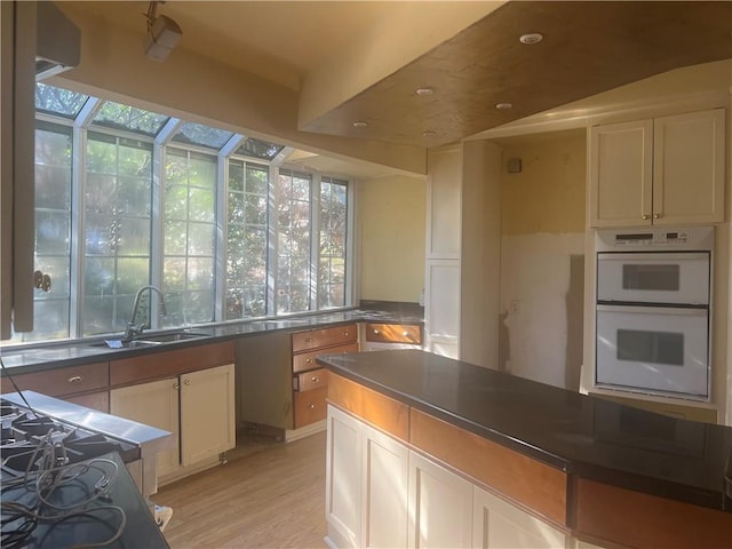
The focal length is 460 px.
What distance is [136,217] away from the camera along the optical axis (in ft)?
10.7

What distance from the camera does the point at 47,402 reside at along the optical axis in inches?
63.7

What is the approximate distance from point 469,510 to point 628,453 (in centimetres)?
53

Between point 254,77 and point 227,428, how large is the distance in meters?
2.31

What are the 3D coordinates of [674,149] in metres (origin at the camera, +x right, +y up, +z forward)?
(1.72, 0.70, 2.57)

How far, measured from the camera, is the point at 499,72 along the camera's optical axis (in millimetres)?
1983

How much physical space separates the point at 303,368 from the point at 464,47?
8.72 feet

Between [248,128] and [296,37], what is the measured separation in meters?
0.64

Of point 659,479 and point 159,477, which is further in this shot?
point 159,477

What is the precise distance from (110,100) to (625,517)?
2522 mm

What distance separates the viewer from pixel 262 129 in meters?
2.73

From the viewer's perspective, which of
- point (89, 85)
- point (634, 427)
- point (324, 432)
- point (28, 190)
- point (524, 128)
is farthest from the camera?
point (324, 432)

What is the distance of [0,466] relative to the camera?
42.4 inches

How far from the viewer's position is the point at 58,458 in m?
1.13

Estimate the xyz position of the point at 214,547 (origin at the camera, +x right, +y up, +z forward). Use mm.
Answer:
(-758, -1365, 2309)

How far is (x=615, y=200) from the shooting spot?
2730 millimetres

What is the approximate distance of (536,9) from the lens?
4.76ft

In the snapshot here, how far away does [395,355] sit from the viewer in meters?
2.46

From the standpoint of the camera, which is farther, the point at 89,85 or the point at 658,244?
the point at 658,244

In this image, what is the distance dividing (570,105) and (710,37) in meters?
1.21

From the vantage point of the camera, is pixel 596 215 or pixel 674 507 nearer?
pixel 674 507

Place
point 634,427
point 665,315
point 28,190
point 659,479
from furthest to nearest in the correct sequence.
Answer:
point 665,315 > point 634,427 > point 659,479 > point 28,190

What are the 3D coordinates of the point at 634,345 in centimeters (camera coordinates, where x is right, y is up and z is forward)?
(157, -42, 270)
